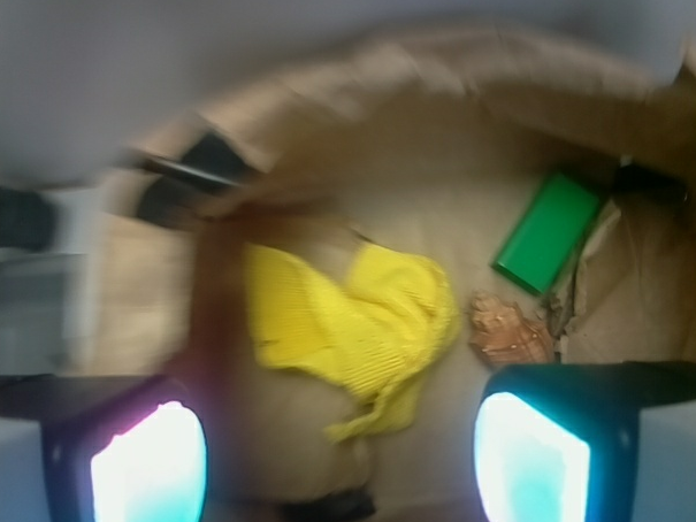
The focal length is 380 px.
Measure the straight-line distance from pixel (335, 432) to pixel (338, 158). Use centimetres. Answer in JSON. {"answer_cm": 13.3}
Compared to pixel (124, 336), how much farther from the lens is pixel (221, 229)? Use centimetres. Answer in JSON. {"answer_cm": 10.2}
Estimate the camera's range to pixel (335, 432). Use centimetres. Answer in JSON. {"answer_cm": 16.9}
Find the distance between pixel (124, 336) and pixel (250, 463). Use centimetres. Answer in JSON. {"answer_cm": 12.0}
Tell me the distance from the viewpoint to pixel (688, 332). Use centimetres. Answer in JSON. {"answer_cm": 17.8}
